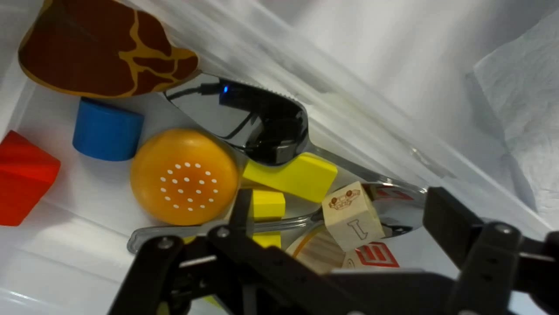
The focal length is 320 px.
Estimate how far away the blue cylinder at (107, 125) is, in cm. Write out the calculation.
Physical span ≈ 3.4 cm
Edges: (98, 159), (113, 106)
Span in pixels = √((113 − 98)² + (159 − 106)²) = 55 px
Distance from the camera = focal length × physical span / span in pixels = 320 × 3.4 / 55 = 19.8 cm
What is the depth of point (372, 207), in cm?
22.9
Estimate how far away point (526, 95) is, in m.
0.240
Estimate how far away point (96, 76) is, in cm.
18.0
